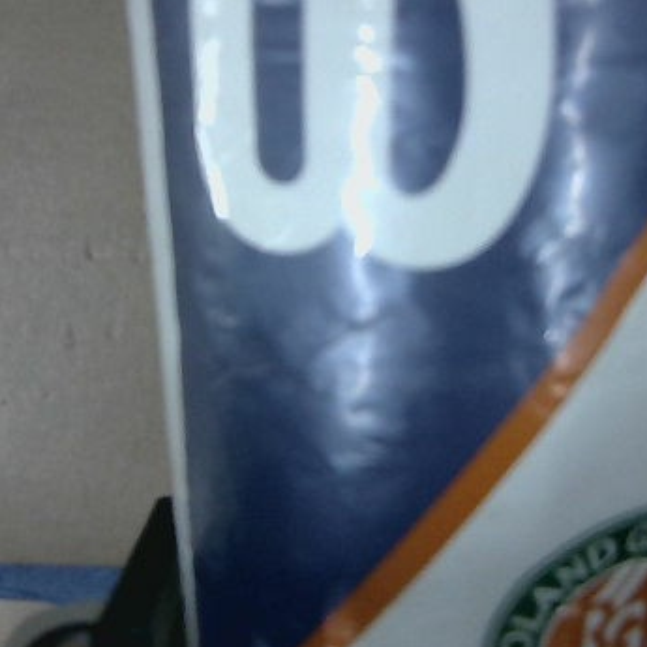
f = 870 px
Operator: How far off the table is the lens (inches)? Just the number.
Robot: 5.8
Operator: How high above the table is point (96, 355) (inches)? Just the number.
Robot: 0.0
